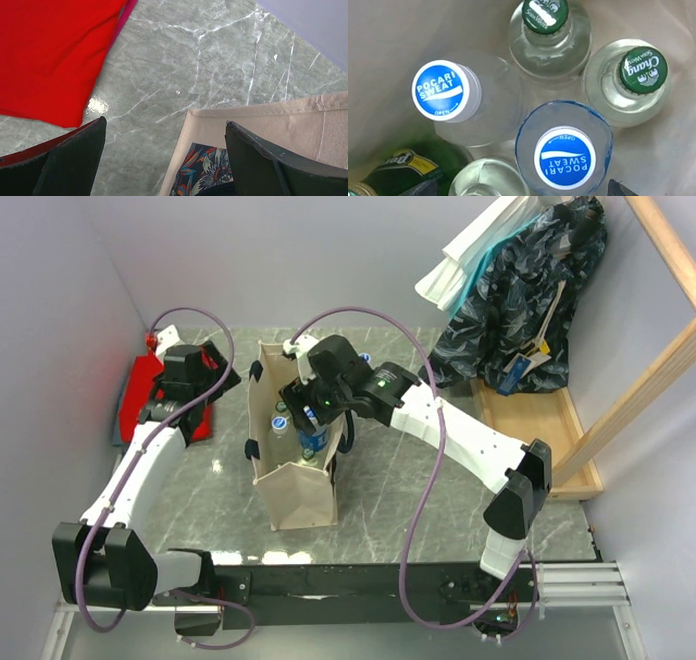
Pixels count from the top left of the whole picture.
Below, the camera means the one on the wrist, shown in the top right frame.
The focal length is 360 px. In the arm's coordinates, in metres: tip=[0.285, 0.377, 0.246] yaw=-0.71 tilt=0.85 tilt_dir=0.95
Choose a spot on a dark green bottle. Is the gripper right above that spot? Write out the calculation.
Dark green bottle: at (399, 172)
Where the gripper would land: (532, 176)
Offset right in the picture: about -0.102 m
Offset up in the picture: about -0.004 m
Picture right, in the arm's axes = (cos(yaw), sin(yaw)) = (cos(-0.71), sin(-0.71)) = (0.758, -0.652)
Picture up, in the arm's axes = (-sin(yaw), cos(yaw)) = (0.652, 0.758)
Move = offset right * picture right + offset up * picture up = -0.102 * (0.758, -0.652) + (-0.004) * (0.652, 0.758) = (-0.080, 0.063) m
New position = tip + move = (0.285, 0.377) + (-0.080, 0.063) = (0.205, 0.440) m
Length of the move = sqrt((-0.080)^2 + 0.063^2) = 0.102 m
Lined up (within 0.02 m)? 0.102 >= 0.02, so no
